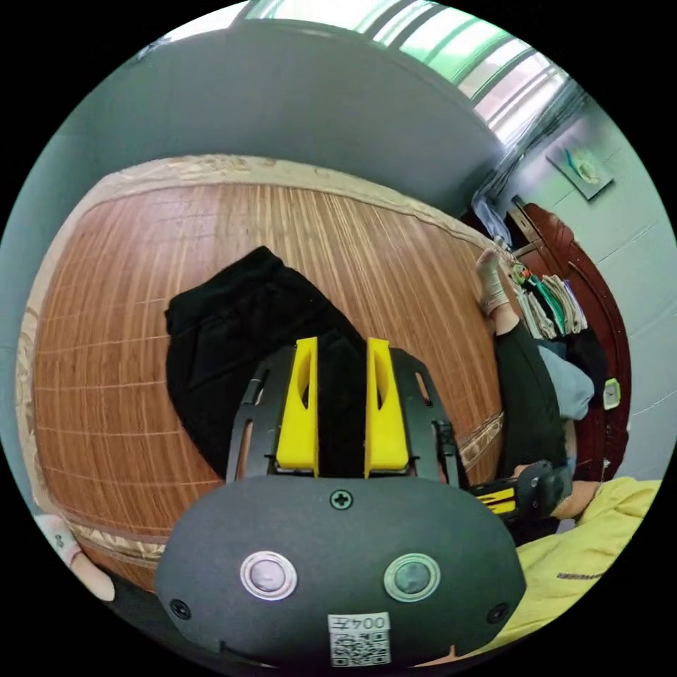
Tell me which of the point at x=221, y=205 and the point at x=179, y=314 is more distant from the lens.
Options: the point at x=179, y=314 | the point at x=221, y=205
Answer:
the point at x=221, y=205
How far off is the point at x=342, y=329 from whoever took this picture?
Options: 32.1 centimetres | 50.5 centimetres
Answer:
32.1 centimetres
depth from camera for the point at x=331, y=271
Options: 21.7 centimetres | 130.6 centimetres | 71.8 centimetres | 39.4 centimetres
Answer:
39.4 centimetres
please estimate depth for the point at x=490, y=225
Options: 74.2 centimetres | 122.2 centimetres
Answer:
122.2 centimetres
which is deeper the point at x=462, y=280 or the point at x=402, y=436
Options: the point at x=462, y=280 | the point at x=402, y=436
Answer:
the point at x=462, y=280
